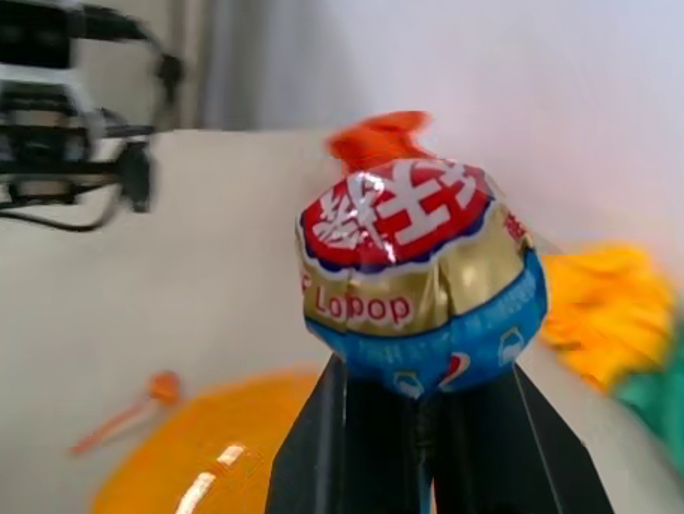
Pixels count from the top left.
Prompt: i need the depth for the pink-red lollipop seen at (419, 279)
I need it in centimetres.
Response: The pink-red lollipop seen at (419, 279) sits about 6.4 cm away.

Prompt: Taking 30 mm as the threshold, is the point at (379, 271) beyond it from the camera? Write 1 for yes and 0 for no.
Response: 1

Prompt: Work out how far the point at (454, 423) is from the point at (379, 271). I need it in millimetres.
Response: Roughly 20 mm.

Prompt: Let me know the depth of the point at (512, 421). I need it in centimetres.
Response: 6.6 cm, roughly.

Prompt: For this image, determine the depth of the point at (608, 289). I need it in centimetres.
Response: The camera is 62.0 cm from the point at (608, 289).

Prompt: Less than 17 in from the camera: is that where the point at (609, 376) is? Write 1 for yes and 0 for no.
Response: 0

